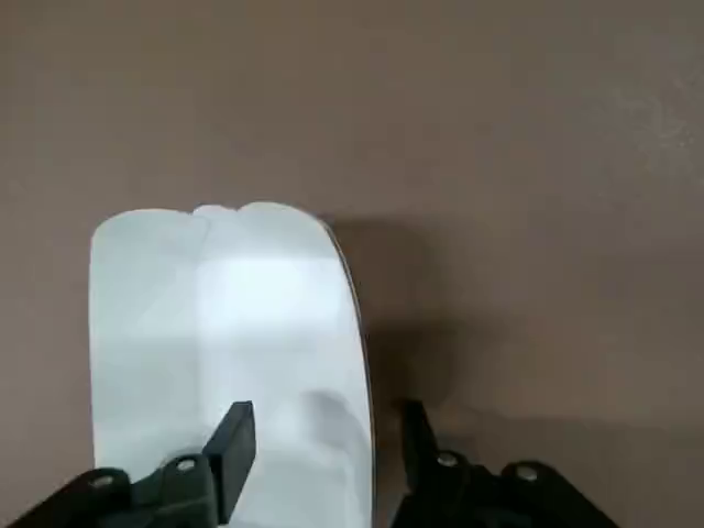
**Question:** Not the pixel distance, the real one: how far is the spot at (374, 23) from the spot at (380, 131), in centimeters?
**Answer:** 4.1 cm

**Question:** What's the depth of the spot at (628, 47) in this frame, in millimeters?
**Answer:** 132 mm

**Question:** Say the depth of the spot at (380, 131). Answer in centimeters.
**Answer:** 16.0 cm

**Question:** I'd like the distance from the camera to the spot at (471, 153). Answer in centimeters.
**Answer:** 15.0 cm

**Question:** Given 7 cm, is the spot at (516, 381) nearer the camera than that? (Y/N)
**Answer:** N

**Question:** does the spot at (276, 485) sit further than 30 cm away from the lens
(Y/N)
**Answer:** N

